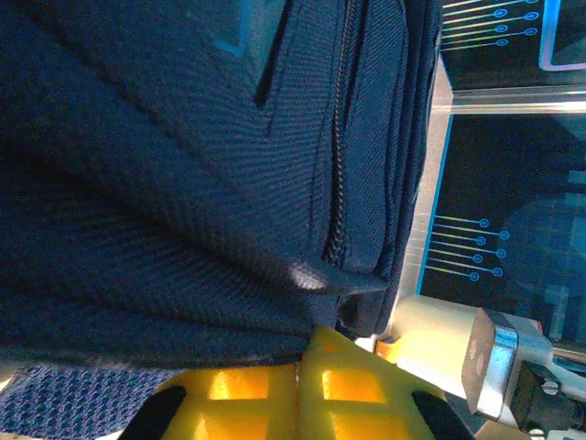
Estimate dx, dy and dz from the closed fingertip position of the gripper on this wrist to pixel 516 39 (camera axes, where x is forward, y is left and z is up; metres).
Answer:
(0.474, -0.359, 0.323)

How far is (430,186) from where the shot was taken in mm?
673

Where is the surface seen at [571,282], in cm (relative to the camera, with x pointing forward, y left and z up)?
(63.6, -50.3, -11.4)

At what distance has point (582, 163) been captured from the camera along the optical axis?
650mm

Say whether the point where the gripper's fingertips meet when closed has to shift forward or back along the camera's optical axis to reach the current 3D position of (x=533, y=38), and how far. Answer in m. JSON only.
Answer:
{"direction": "forward", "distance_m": 0.461}

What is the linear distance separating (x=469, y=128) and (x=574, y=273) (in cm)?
34.2

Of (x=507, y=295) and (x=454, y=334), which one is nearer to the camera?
(x=454, y=334)

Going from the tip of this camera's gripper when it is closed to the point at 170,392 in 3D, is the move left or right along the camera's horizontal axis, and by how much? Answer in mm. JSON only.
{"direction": "left", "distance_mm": 23}

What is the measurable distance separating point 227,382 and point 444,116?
28.77 inches

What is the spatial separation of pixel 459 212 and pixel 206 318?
77.4cm

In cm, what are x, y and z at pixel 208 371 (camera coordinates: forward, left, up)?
(6.8, 1.6, -2.9)

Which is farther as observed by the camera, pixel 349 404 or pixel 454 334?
pixel 454 334

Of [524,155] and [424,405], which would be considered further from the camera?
[524,155]

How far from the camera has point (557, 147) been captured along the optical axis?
67.4 centimetres

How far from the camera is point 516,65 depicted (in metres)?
0.629

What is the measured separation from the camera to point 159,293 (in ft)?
0.203

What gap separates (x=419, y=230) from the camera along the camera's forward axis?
657mm

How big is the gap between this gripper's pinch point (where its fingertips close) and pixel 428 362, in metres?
0.544

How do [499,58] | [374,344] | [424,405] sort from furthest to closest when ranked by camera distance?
[499,58] → [374,344] → [424,405]

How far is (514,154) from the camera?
0.709 meters

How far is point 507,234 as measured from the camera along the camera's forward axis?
2.288 feet

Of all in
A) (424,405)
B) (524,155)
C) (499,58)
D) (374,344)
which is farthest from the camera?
(524,155)

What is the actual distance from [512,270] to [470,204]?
15.2cm

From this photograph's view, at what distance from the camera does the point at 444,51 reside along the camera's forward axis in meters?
0.637

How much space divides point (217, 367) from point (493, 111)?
0.832 meters

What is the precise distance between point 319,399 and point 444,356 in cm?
56.6

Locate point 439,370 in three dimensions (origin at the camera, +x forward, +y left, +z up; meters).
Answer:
(0.545, -0.226, -0.233)
